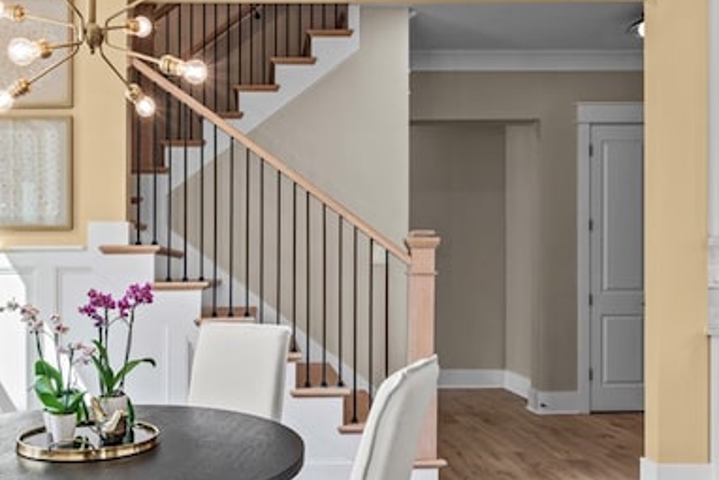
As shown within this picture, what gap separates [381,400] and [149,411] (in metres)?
1.12

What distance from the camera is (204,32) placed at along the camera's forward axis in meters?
5.63

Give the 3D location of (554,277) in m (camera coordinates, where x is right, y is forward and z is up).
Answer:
(1.64, 6.89, -0.33)

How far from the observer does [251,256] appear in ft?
17.8

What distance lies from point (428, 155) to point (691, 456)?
14.2ft

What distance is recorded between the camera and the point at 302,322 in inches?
216

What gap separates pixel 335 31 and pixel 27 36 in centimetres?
219

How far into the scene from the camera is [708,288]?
4.29m

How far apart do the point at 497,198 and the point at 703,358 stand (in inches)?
155

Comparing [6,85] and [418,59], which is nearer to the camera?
[6,85]

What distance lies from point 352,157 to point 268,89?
74 centimetres

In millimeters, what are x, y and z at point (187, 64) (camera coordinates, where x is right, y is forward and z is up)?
(-521, 2385, 526)

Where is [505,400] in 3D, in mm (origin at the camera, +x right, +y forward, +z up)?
(1332, 7306, -1476)

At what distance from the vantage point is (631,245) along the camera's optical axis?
6.92 meters

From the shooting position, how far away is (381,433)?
5.06 feet

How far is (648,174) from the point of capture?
4373 mm

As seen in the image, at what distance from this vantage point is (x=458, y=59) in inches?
268

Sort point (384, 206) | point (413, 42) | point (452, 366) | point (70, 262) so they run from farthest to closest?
point (452, 366), point (413, 42), point (384, 206), point (70, 262)

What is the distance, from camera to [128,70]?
13.3 feet

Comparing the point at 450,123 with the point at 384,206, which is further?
the point at 450,123

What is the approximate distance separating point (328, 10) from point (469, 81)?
1582 millimetres

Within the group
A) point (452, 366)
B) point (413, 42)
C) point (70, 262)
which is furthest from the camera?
point (452, 366)

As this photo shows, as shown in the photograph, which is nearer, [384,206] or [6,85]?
[6,85]
